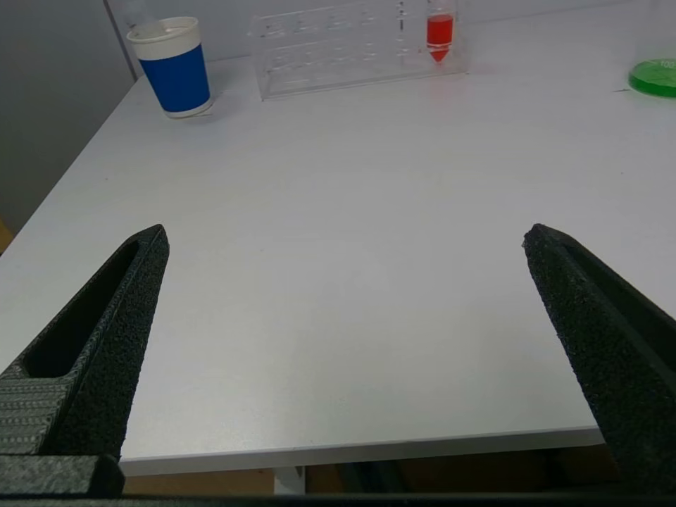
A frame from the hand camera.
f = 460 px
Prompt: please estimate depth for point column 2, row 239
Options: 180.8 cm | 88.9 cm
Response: 180.8 cm

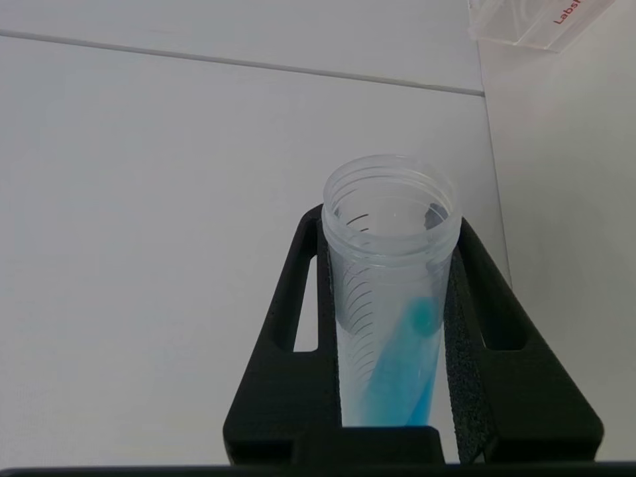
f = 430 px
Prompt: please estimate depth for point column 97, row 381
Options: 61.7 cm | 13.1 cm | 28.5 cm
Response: 28.5 cm

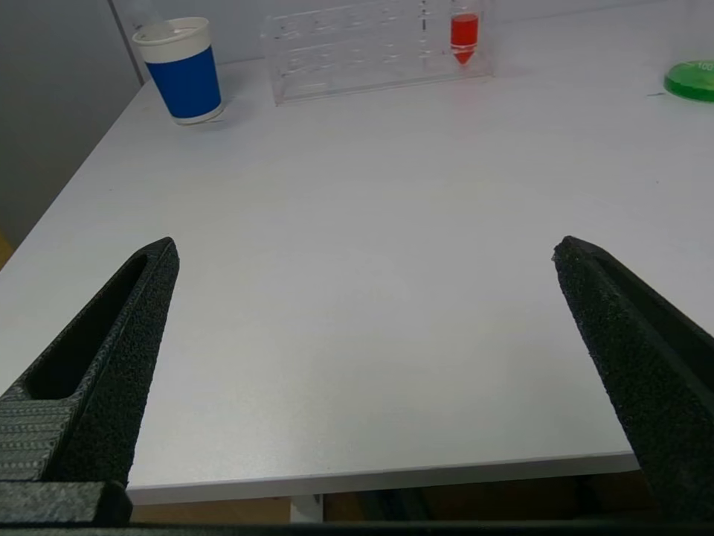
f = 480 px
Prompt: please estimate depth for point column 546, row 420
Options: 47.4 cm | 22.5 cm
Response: 22.5 cm

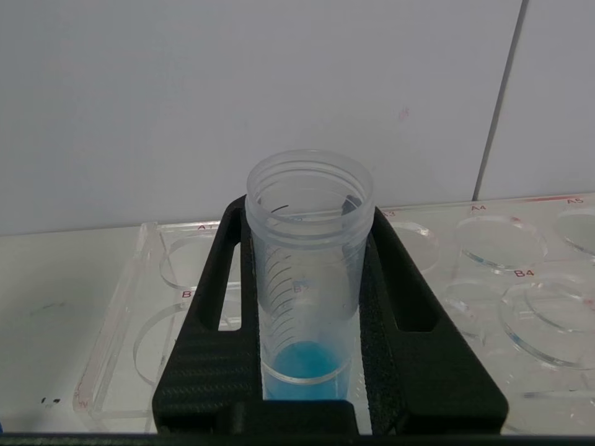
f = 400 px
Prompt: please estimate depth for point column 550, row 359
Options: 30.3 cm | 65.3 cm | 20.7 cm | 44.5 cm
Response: 20.7 cm

